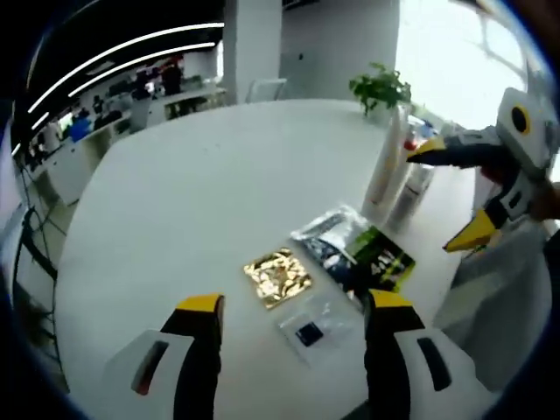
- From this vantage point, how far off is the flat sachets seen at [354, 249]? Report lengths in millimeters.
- ~236 mm
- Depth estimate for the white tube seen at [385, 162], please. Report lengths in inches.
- ~8.7 in
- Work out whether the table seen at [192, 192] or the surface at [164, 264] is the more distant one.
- the table seen at [192, 192]
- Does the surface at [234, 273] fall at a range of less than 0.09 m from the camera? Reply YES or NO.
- NO
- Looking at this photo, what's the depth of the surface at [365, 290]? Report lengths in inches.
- ~7.6 in
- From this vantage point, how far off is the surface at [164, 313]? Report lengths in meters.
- ~0.158 m
